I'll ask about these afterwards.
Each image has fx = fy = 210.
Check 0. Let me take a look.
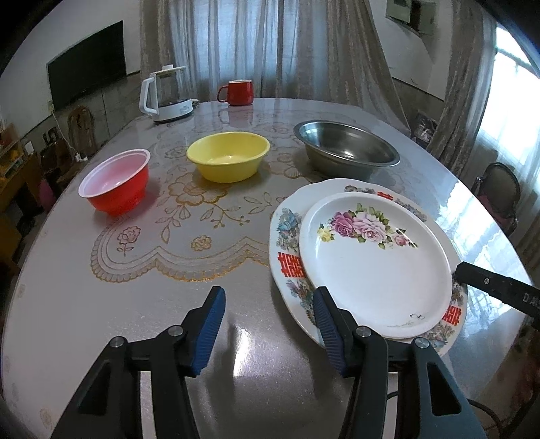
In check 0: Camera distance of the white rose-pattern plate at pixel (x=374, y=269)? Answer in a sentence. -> I'd say 0.172 m.
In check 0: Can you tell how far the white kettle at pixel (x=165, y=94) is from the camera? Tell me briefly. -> Close to 0.441 m.
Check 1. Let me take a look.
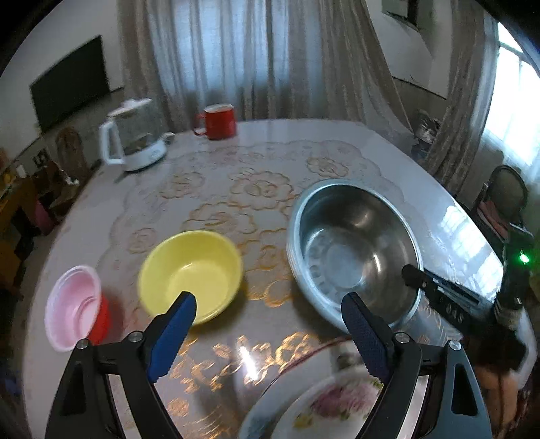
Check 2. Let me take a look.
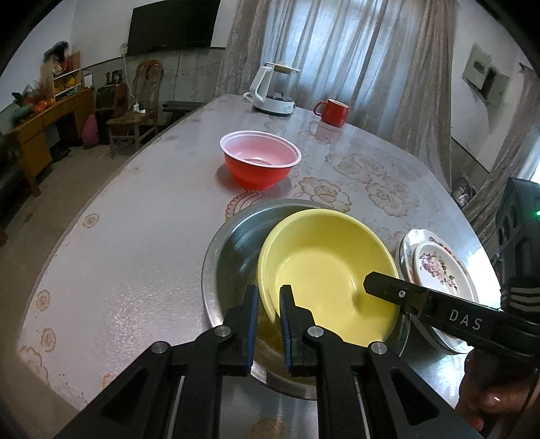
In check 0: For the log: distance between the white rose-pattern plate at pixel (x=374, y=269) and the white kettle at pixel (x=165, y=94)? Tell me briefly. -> Approximately 0.651 m.
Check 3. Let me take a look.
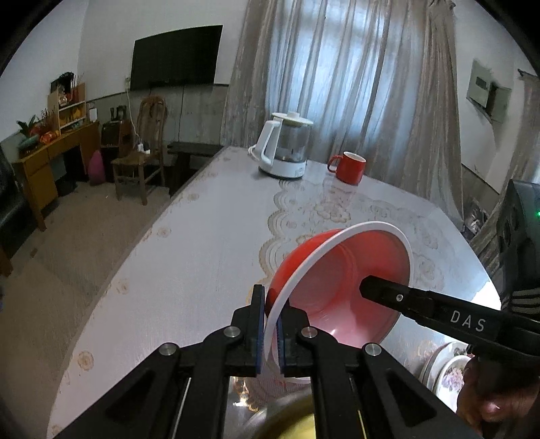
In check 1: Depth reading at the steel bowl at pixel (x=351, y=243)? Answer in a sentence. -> The camera is 0.266 m from the steel bowl at pixel (x=351, y=243).
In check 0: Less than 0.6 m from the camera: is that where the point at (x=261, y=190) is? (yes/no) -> yes
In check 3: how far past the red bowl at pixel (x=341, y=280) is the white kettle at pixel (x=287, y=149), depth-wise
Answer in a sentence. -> The white kettle at pixel (x=287, y=149) is 0.357 m farther back.
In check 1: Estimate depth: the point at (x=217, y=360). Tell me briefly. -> 0.180 m from the camera.
